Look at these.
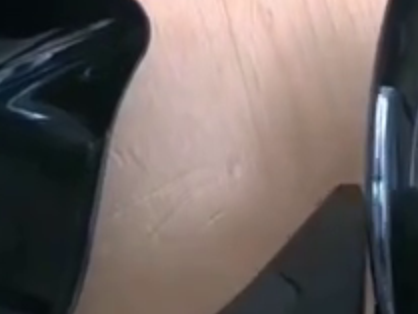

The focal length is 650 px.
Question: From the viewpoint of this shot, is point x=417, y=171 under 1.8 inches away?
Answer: Nope.

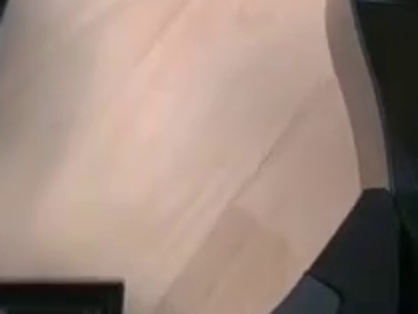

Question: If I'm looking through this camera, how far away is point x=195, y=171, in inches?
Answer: 7.6 inches.

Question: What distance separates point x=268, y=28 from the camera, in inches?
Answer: 7.9 inches.

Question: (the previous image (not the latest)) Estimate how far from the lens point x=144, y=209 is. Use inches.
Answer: 4.8 inches.

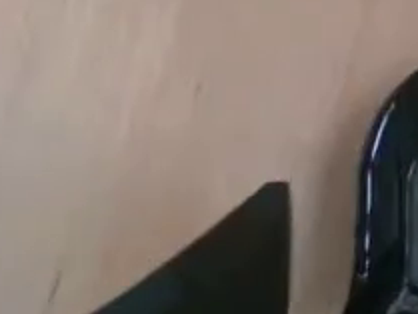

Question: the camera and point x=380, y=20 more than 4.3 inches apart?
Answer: Yep.

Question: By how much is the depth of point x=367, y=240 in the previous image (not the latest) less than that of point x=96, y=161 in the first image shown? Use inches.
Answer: 1.0 inches.

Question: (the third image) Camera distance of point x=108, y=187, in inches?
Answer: 6.5 inches.

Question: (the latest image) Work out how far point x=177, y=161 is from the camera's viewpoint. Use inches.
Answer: 6.6 inches.

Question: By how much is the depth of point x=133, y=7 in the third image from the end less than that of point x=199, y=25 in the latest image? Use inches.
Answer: 2.6 inches.

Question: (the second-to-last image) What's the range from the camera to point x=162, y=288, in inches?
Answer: 7.4 inches.

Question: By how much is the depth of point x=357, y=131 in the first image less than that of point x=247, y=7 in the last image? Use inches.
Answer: 1.5 inches.

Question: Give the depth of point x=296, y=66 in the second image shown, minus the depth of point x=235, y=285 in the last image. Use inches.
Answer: 5.0 inches.

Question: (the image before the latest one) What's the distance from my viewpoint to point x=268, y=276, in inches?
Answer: 7.5 inches.

